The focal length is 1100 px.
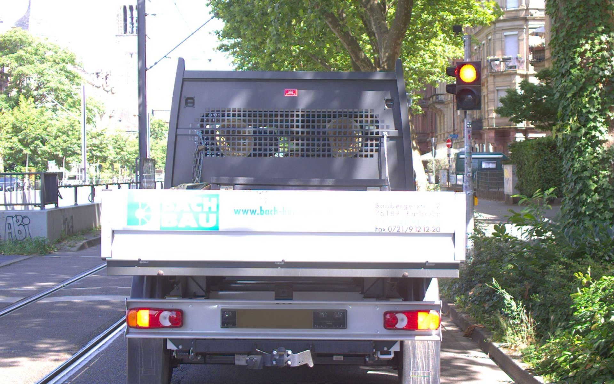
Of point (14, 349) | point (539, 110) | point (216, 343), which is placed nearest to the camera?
point (216, 343)

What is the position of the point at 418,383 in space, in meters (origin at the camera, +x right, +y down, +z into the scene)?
(0.72, 1.24, 6.99)

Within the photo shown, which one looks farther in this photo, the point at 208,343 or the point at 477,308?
the point at 477,308

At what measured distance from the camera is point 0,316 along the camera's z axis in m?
11.6

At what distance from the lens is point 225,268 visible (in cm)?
625

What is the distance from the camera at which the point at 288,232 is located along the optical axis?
625 centimetres

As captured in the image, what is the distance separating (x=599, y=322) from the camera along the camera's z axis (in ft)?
23.9

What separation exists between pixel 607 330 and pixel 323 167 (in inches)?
106

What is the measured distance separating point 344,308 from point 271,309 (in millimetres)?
928

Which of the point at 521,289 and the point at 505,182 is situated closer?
the point at 521,289

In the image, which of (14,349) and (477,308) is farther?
(477,308)

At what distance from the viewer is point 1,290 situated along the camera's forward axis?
14089mm

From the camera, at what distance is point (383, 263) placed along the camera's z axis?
6227 mm

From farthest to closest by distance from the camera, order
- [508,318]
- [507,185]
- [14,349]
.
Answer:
[507,185]
[508,318]
[14,349]

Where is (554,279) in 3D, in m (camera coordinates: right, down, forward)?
(2.34, 0.85, 10.28)

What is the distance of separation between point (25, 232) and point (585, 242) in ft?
43.6

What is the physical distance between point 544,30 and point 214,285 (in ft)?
244

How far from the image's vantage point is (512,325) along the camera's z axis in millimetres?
9130

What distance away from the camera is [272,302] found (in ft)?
24.1

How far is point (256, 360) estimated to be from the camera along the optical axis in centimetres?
733

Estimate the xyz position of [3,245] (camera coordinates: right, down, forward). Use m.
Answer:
(-5.46, 1.03, 19.84)

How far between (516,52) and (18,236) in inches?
2502

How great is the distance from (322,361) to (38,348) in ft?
9.92
